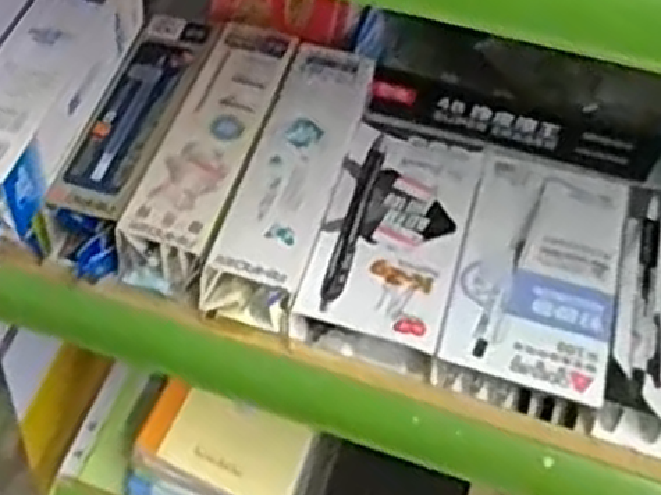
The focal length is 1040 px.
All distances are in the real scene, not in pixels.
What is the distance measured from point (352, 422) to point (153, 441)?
21.6 cm

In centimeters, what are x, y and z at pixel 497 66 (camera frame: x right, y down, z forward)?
(10.4, -11.5, 67.2)

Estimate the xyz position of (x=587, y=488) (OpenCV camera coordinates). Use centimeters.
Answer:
(12.0, 11.3, 52.7)

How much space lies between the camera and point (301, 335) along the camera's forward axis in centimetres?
54.0

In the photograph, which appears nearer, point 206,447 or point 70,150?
point 70,150

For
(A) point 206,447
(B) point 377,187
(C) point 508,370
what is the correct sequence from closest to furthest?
1. (C) point 508,370
2. (B) point 377,187
3. (A) point 206,447

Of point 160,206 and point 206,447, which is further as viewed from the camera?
point 206,447

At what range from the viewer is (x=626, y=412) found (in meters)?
0.529

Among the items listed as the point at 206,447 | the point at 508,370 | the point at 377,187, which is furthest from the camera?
the point at 206,447

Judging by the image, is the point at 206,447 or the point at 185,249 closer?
the point at 185,249

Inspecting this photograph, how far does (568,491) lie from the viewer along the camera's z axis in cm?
52.9

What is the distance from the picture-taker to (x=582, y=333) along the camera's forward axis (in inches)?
20.84

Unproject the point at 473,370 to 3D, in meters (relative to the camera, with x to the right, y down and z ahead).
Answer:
(0.067, 0.058, 0.521)

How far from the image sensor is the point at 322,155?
1.869 feet

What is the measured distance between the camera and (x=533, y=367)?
1.691 feet

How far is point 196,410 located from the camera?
72.3 centimetres

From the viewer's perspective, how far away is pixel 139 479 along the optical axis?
2.484 ft

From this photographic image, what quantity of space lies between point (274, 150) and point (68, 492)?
0.362 m

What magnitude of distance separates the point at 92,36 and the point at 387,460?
37.7 centimetres

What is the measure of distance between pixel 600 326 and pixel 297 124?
185 mm

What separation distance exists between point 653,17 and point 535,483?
284 mm

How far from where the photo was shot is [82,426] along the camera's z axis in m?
0.814

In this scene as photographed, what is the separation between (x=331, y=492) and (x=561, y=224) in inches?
11.18
